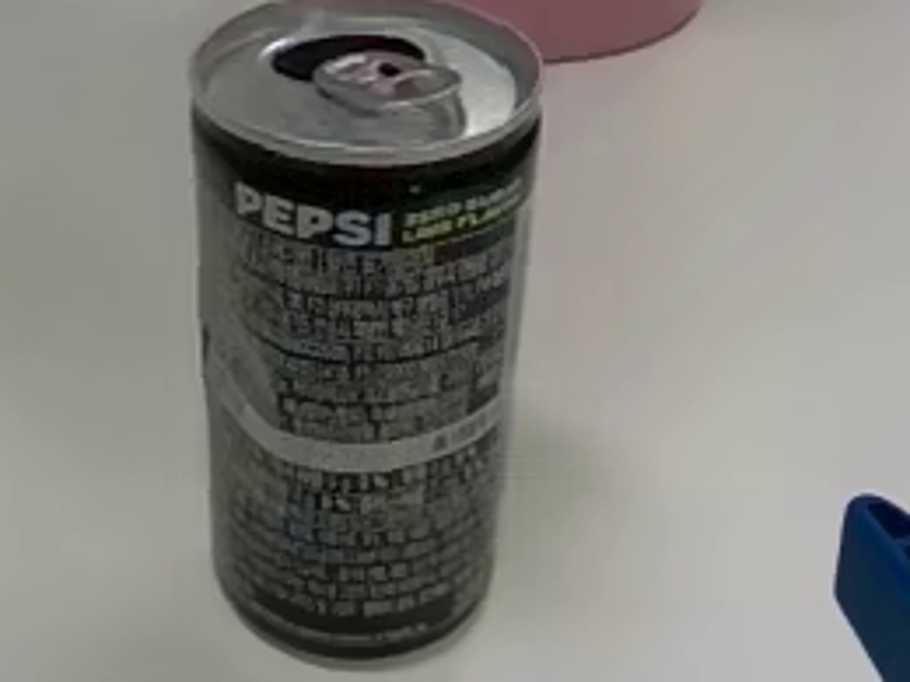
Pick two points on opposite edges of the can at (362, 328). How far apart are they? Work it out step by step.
True size ~ 4.8 cm
Endpoints: (204, 328), (516, 328)
Size in the image = 516 - 204 = 312 px
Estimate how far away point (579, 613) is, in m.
0.24
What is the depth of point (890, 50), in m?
0.44
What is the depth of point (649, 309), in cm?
32.2
